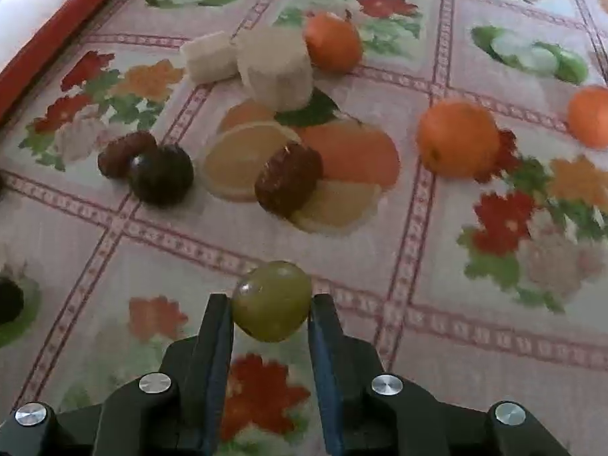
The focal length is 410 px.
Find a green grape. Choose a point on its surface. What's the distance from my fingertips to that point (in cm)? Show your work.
Where the fingertips would meet: pixel (268, 313), depth: about 12.9 cm
Green grape: pixel (273, 300), depth: about 11.5 cm
Ahead = object depth - fingertip depth = 11.5 - 12.9 = -1.4 cm
Right of the fingertips: about 0.1 cm
Down from the fingertips: about -0.8 cm
Distance = sqrt(ahead^2 + right^2 + down^2) = sqrt((-1.4)^2 + 0.1^2 + (-0.8)^2) = 1.6 cm
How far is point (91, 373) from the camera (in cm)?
13.9
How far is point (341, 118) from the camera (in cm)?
19.5
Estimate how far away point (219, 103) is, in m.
0.21
